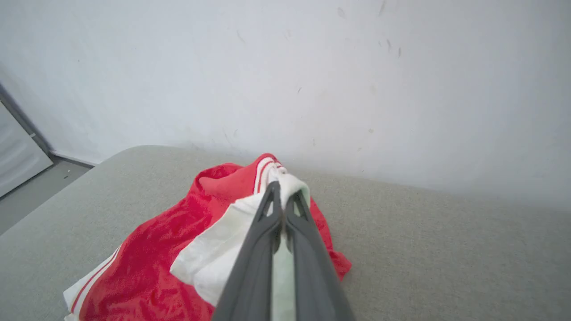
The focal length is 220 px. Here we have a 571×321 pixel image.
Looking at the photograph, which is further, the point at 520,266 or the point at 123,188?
the point at 123,188

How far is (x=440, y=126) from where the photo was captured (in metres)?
0.39

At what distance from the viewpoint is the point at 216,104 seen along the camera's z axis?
582mm

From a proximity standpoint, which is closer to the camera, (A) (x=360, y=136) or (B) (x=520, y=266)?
(B) (x=520, y=266)

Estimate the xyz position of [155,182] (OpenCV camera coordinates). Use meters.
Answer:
(-0.253, 0.046, 0.438)

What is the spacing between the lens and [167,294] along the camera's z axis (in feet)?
0.81

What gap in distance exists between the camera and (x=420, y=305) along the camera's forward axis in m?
0.22

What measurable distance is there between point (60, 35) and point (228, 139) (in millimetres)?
643

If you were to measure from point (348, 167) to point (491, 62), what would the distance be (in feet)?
1.03

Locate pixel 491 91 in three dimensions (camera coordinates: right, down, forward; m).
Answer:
(0.322, -0.105, 0.329)

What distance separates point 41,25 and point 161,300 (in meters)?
0.99

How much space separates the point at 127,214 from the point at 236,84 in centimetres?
34.1

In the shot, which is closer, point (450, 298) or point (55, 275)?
point (450, 298)

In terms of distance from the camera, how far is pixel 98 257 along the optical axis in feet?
1.01

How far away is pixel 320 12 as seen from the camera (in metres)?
0.36

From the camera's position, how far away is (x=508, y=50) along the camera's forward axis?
0.29 metres

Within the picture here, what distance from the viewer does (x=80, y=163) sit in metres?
1.34
